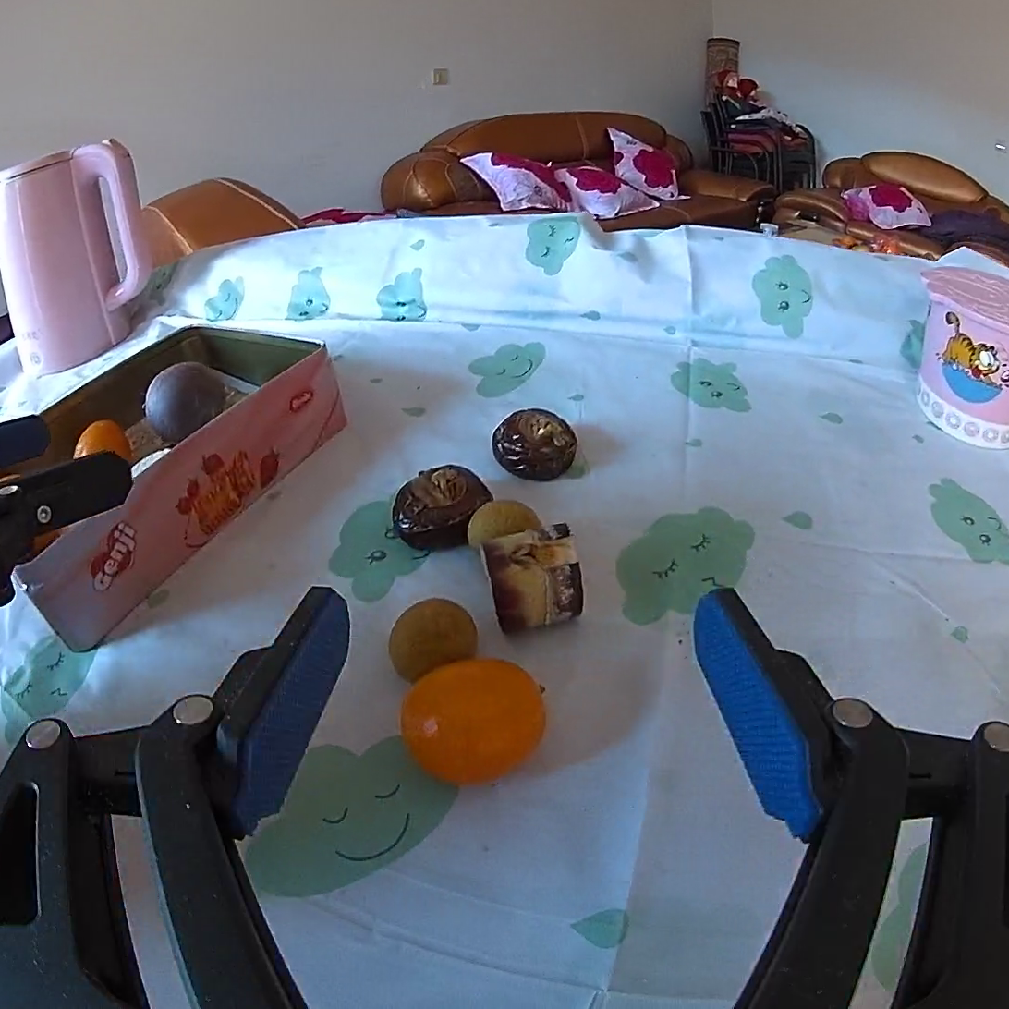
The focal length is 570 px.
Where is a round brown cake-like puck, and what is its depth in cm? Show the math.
Position in the image: (535, 443)
Edge pixels: (498, 426), (572, 463)
Size in pixels = √((572 - 498)² + (463 - 426)²) = 83 px
Actual size ≈ 3.8 cm
Depth = focal length · actual size / size in pixels = 570 · 3.8 / 83 = 26.1 cm
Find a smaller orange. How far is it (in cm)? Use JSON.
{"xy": [473, 719], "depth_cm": 13.2}
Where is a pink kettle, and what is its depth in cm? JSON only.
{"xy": [67, 293], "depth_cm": 40.4}
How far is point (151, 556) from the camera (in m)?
0.20
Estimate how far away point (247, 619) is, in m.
0.19
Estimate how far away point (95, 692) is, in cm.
15.6
